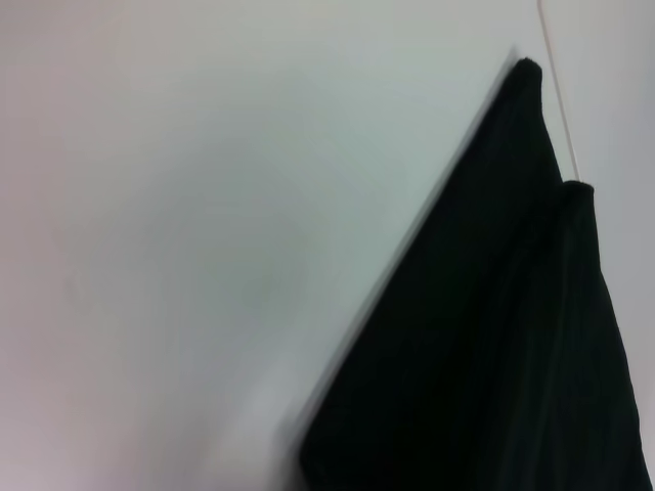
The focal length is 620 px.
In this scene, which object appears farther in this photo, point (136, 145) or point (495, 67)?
point (495, 67)

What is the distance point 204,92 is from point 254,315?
0.056m

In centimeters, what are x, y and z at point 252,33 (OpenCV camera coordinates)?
(-1.7, -5.3, 15.5)

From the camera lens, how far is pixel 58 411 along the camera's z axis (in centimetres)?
11.9

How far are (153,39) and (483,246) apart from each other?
0.525ft

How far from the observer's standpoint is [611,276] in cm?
41.2

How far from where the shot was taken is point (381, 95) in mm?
201

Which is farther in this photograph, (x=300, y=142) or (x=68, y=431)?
(x=300, y=142)

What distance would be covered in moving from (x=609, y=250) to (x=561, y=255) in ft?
0.536

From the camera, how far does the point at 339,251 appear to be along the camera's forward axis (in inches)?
7.32

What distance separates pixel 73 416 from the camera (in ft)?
0.399

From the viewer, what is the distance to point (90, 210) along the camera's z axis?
12.3 centimetres

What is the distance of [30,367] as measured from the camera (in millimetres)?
115

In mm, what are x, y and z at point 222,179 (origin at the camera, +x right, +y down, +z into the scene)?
(-23, -17, 149)

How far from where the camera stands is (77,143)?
0.395ft

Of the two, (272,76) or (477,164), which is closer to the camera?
(272,76)

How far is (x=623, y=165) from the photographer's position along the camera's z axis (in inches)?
16.69

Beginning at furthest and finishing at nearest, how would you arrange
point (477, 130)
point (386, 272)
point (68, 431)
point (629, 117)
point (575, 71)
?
1. point (629, 117)
2. point (575, 71)
3. point (477, 130)
4. point (386, 272)
5. point (68, 431)

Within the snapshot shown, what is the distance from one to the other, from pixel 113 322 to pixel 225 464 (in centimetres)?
5.0

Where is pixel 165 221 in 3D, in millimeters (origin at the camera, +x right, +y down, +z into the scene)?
(-34, -6, 137)

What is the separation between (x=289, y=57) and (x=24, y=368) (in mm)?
100

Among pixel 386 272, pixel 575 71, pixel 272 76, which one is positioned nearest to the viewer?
pixel 272 76

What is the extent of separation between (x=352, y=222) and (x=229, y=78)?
61 mm
